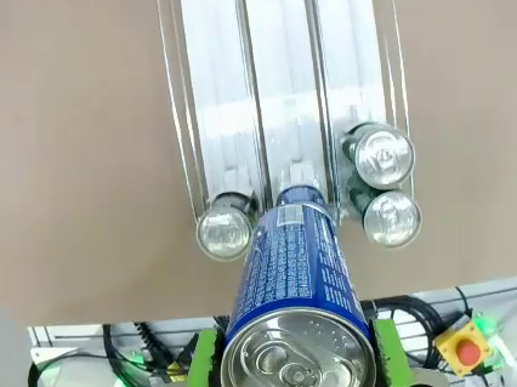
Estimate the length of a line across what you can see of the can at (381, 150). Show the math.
Real size ~ 5.0 cm
Endpoints: (358, 173), (400, 132)
Apparent size = sqrt((400 - 358)**2 + (173 - 132)**2) = 59 px
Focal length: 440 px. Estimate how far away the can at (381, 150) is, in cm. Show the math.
Distance = focal length * real size / apparent size = 440 * 5.0 / 59 = 37.3 cm
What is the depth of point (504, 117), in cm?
47.3
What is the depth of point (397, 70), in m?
0.466
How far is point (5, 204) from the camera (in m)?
0.537
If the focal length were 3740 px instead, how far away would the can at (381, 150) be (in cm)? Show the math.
Distance = focal length * real size / apparent size = 3740 * 5.0 / 59 = 316.9 cm
